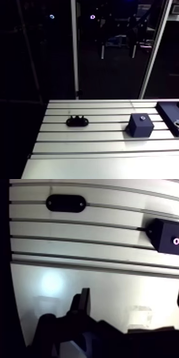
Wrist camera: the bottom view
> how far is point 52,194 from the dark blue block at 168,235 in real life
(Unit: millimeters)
309
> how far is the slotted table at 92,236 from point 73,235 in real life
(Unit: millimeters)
53
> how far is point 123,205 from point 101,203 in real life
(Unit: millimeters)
56
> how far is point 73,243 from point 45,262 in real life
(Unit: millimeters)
106
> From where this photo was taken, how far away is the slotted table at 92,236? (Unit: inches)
19.1
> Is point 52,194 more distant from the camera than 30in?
no
